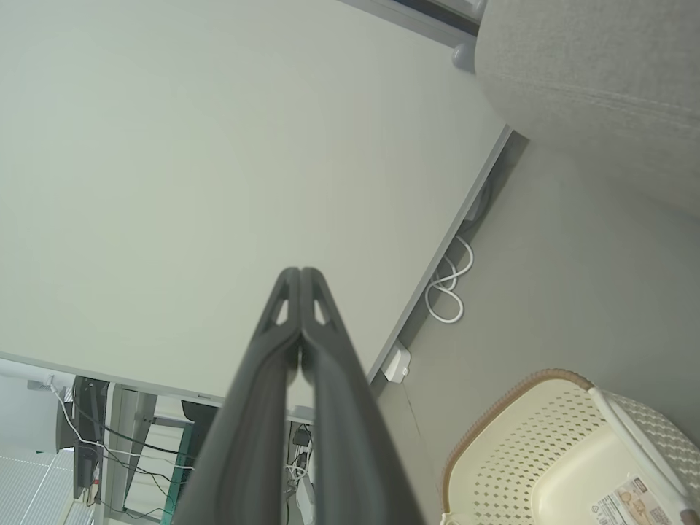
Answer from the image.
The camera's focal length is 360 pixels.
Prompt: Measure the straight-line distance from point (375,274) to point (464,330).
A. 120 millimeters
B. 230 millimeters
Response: B.

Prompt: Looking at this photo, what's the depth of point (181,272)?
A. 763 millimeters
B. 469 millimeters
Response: A.

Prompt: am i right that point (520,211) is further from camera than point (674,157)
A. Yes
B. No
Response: A.

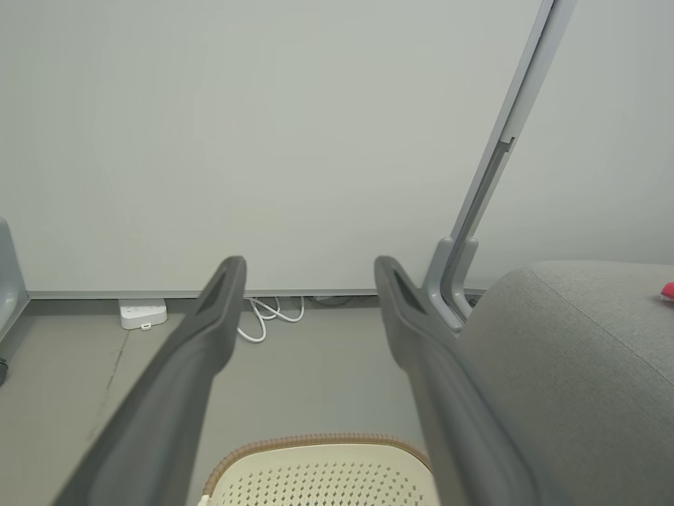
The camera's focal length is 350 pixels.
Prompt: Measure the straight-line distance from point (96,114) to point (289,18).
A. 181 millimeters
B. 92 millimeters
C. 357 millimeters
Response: C.

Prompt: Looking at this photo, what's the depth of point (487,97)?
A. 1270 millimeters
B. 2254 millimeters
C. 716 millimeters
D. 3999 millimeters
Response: C.

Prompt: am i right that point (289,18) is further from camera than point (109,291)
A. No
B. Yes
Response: A.

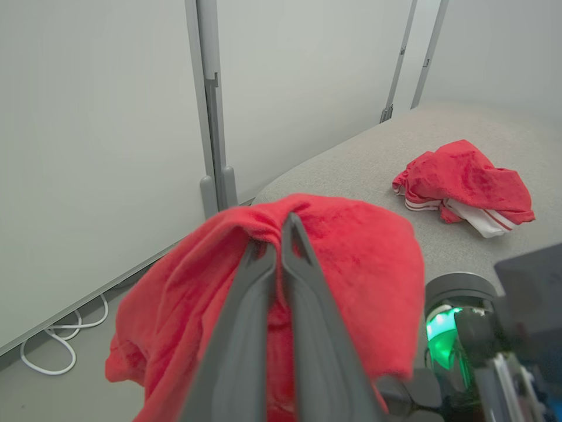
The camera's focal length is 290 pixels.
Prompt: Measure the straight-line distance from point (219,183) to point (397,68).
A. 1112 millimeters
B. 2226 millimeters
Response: A.

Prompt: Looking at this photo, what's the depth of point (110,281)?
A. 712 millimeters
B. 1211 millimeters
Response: A.

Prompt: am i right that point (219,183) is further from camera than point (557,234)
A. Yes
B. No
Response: A.

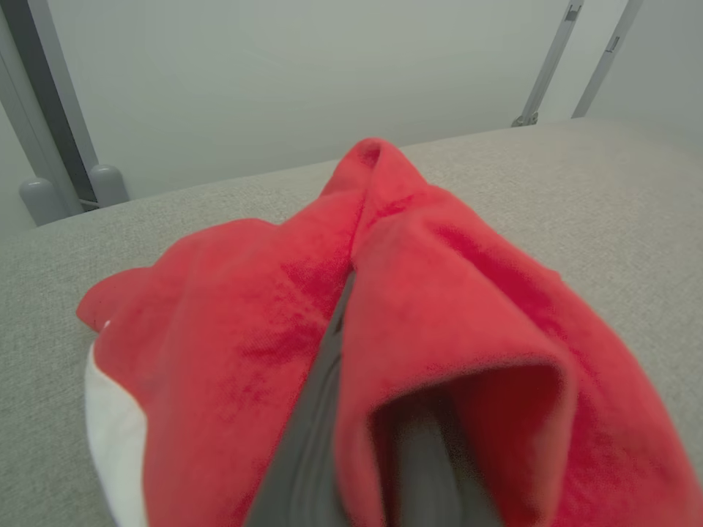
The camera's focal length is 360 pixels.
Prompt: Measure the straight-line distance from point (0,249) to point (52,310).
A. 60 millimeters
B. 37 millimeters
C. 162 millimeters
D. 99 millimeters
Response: D.

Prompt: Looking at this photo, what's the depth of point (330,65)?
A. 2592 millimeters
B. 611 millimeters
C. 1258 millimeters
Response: B.

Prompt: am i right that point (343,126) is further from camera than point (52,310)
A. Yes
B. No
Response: A.

